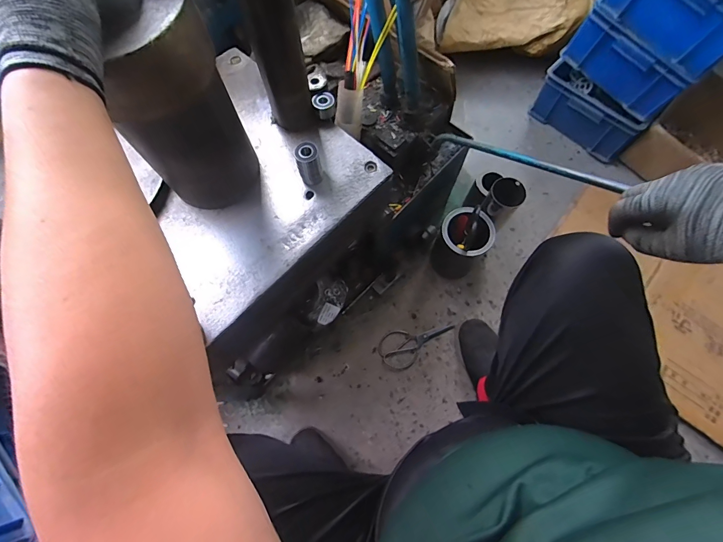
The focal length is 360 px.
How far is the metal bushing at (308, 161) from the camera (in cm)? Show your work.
Endpoints: (303, 142), (314, 186)
Actual span ≈ 6.6 cm
Span in the image = √((314 − 303)² + (186 − 142)²) = 45 px
Depth = focal length × actual span / span in the image = 360 × 6.6 / 45 = 52.8 cm
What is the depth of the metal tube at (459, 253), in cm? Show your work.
Endpoints: (486, 213), (434, 270)
Actual span ≈ 19.0 cm
Span in the image = √((486 − 434)² + (270 − 213)²) = 77 px
Depth = focal length × actual span / span in the image = 360 × 19.0 / 77 = 88.8 cm
